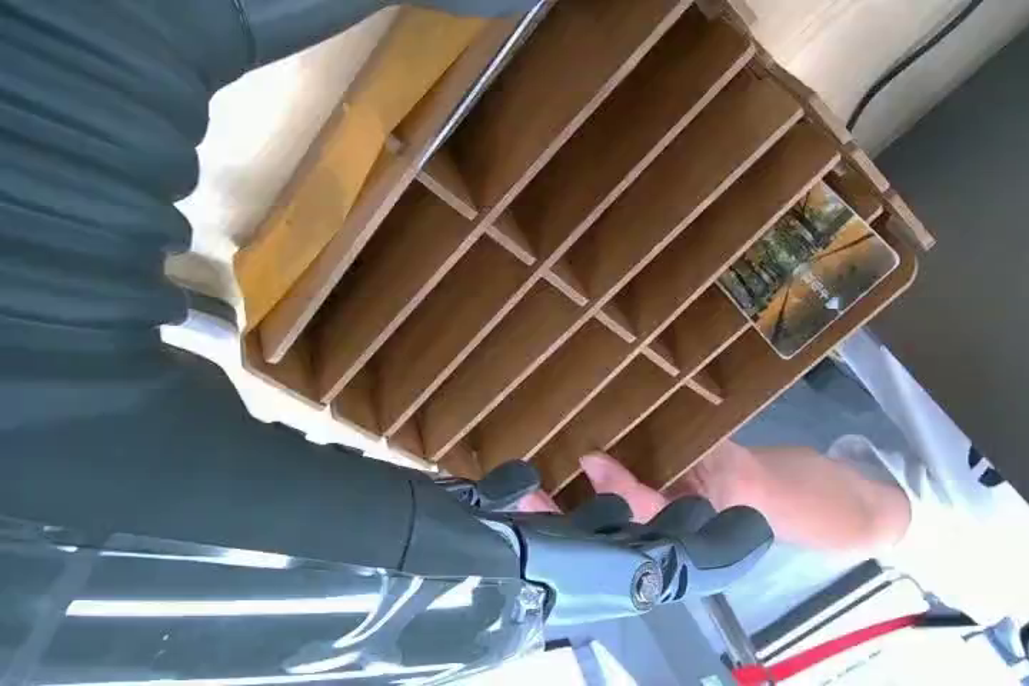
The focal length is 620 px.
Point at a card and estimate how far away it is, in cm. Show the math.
Position in the image: (822, 257)
Edge pixels: (752, 322), (862, 220)
Apparent span = sqrt((862 - 752)^2 + (322 - 220)^2) = 150 px
True span: about 5.4 cm
Distance = focal length * true span / apparent span = 620 * 5.4 / 150 = 22.3 cm
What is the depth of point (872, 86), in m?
0.35
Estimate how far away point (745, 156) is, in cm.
20.7
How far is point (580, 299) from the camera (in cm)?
23.0
